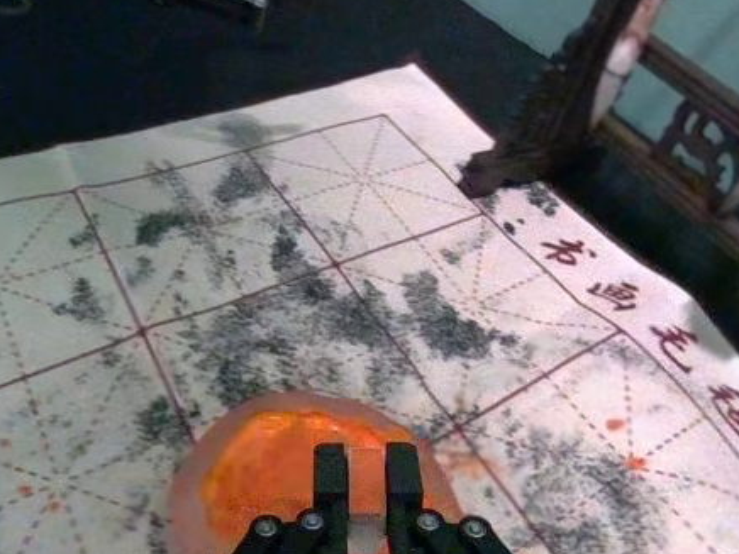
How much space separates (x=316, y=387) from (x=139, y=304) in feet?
0.286

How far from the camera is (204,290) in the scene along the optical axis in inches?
11.98

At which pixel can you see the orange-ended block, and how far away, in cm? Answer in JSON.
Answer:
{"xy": [370, 475], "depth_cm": 15.4}

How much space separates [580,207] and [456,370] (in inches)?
5.77

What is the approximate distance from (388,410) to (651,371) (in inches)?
4.78

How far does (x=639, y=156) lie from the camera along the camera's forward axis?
333 mm

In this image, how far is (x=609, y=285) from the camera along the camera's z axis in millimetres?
348

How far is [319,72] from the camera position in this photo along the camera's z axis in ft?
1.452

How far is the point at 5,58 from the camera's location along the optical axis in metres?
0.397

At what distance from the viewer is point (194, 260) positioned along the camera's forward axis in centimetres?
31.6

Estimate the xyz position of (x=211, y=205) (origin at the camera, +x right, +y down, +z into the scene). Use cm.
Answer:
(-8.3, -3.7, 34.4)

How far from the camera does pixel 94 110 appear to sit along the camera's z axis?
37.7 cm

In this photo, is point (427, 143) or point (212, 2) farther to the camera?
point (427, 143)

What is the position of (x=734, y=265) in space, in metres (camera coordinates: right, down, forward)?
(0.199, -0.007, 0.374)

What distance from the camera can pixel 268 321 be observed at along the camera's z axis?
29.9 cm

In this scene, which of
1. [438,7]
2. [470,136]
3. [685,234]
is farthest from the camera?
[438,7]

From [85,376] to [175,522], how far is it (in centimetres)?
7.4

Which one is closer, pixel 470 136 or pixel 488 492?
pixel 488 492
